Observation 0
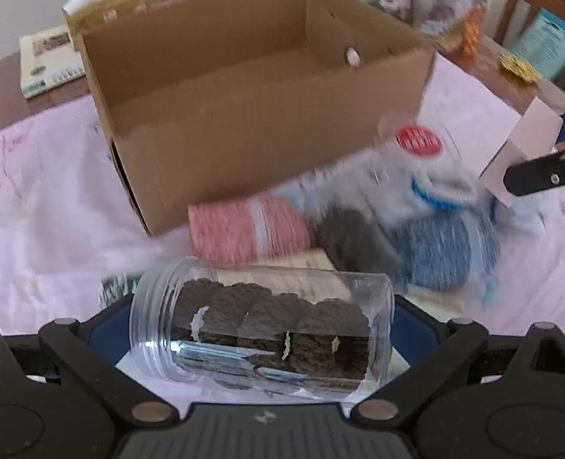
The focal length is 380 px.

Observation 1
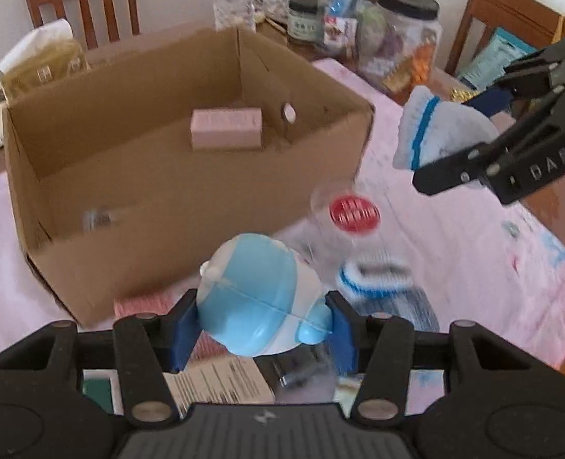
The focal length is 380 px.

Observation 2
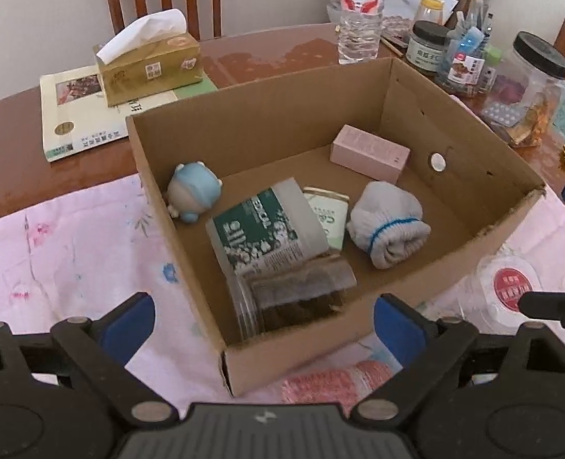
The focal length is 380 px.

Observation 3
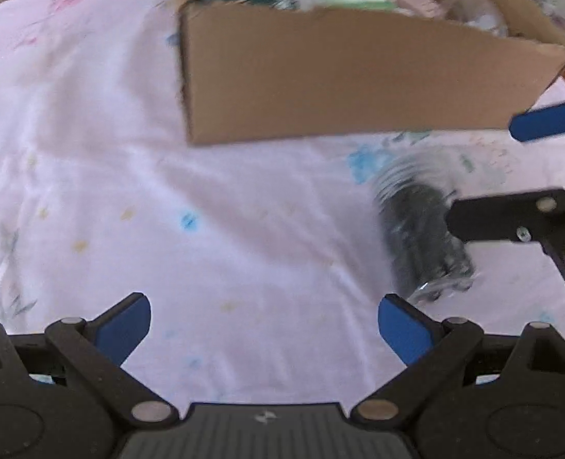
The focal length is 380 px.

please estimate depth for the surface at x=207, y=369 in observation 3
18.2 centimetres from the camera.
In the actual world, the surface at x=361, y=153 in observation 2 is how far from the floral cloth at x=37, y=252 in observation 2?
33.8 centimetres
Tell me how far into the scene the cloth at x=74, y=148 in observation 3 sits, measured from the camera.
Close to 22.2 centimetres.
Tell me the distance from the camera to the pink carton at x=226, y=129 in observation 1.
Around 40.1 centimetres.
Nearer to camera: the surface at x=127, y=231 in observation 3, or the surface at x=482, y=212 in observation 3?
That would be the surface at x=482, y=212 in observation 3.
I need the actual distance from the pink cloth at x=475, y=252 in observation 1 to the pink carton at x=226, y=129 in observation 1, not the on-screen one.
~29.1 centimetres
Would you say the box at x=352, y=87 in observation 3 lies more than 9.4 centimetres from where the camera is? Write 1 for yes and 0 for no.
1
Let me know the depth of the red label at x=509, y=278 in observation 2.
Around 29.1 centimetres.
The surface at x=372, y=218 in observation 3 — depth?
The depth is 23.5 centimetres.
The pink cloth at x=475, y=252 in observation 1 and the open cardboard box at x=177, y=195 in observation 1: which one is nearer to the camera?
It looks like the open cardboard box is nearer.
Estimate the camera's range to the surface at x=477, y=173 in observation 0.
Close to 35.2 centimetres.
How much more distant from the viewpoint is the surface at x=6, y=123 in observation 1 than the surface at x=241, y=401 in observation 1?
The surface at x=6, y=123 in observation 1 is farther by 6.0 centimetres.
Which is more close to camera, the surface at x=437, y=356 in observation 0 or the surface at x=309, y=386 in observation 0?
It's the surface at x=437, y=356 in observation 0.
